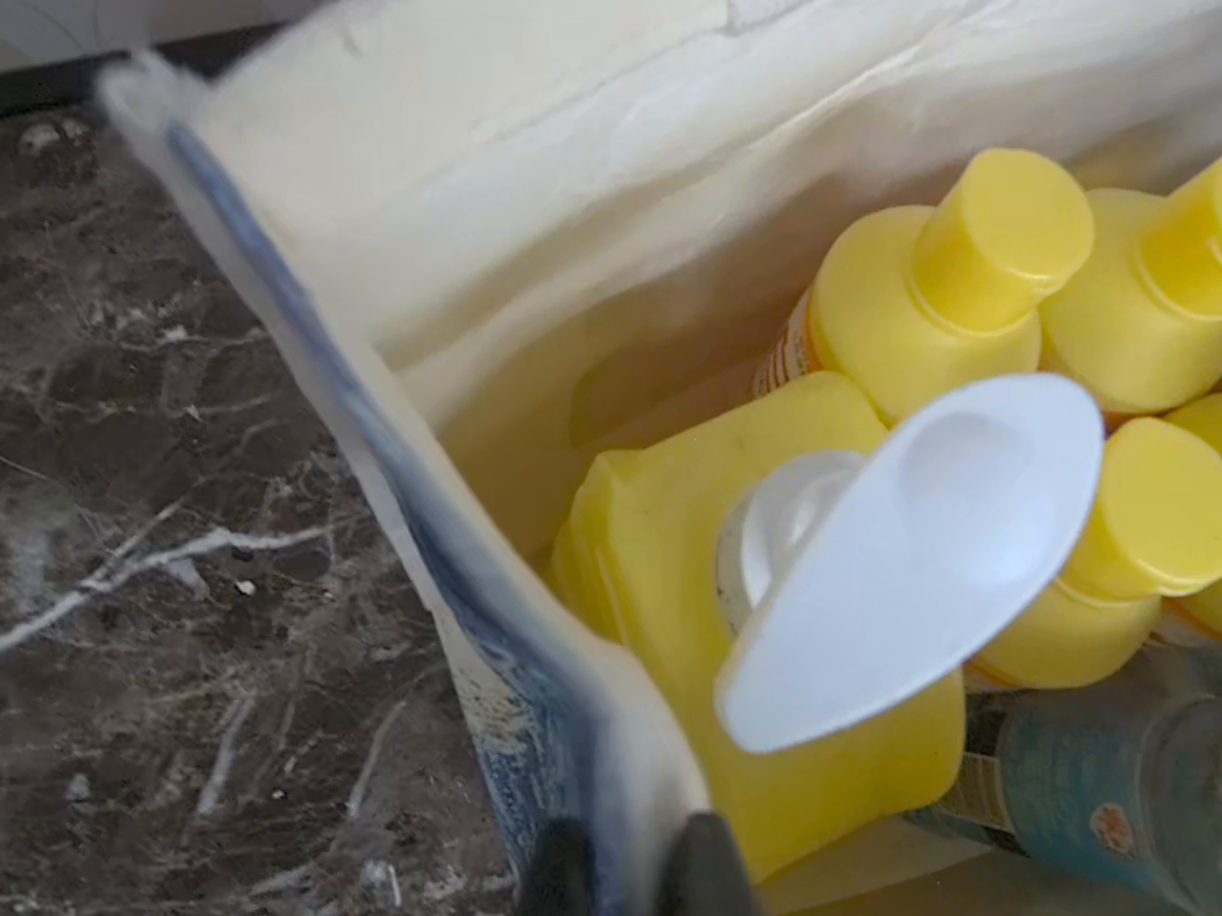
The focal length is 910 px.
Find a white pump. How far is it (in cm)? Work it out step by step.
Location: (820, 580)
Edge pixels: (739, 630), (1099, 473)
Apparent size = √((1099 - 739)² + (630 - 473)²) = 393 px
Physical size ≈ 4.7 cm
Distance from the camera = focal length · physical size / apparent size = 910 · 4.7 / 393 = 10.9 cm
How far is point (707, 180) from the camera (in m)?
0.191
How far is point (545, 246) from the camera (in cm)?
17.7
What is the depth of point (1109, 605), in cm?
17.6
